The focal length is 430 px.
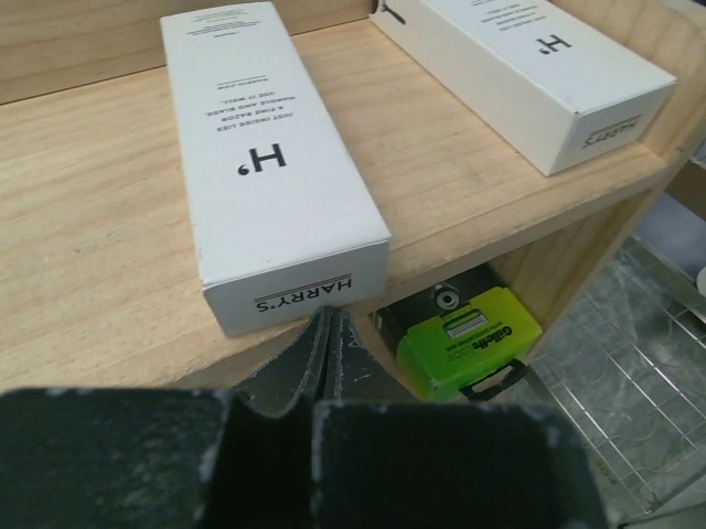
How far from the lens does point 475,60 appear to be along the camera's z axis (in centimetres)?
20.4

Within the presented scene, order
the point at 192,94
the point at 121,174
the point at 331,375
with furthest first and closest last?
the point at 121,174 → the point at 192,94 → the point at 331,375

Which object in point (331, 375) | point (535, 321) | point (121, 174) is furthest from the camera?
point (535, 321)

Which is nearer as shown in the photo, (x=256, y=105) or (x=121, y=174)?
(x=256, y=105)

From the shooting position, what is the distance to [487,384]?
1.097 feet

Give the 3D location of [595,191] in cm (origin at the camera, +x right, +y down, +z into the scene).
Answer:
(10.7, -3.3, 18.7)

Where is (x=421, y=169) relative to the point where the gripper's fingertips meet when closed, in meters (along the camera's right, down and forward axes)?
(0.037, -0.062, 0.045)

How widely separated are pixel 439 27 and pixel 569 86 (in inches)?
3.09

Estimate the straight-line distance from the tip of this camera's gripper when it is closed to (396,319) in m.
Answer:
0.190

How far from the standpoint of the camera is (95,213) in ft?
0.581

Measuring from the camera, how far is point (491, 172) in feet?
0.633

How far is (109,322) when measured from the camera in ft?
0.483

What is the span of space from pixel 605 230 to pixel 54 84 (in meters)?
0.311

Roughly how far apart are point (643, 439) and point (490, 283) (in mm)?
370

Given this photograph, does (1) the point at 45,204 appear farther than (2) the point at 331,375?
Yes

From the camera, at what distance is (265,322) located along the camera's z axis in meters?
0.141

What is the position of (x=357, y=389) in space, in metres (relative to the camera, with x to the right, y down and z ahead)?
(0.001, 0.023, 0.080)

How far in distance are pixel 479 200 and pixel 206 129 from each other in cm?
11.2

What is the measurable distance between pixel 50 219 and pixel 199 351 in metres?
0.093

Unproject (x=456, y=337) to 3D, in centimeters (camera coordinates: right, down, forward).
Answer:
(7.8, 5.3, 32.3)

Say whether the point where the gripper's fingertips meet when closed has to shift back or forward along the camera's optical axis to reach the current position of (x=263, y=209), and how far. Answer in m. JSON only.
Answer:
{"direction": "back", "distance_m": 0.018}

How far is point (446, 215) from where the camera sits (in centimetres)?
17.8

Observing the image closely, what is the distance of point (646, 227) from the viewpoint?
0.715 meters

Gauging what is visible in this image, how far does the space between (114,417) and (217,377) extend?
0.120 meters

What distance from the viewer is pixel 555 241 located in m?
0.281

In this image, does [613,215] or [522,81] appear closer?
[522,81]

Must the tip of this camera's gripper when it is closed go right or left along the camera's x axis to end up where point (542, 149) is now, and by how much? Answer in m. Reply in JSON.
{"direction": "right", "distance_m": 0.089}
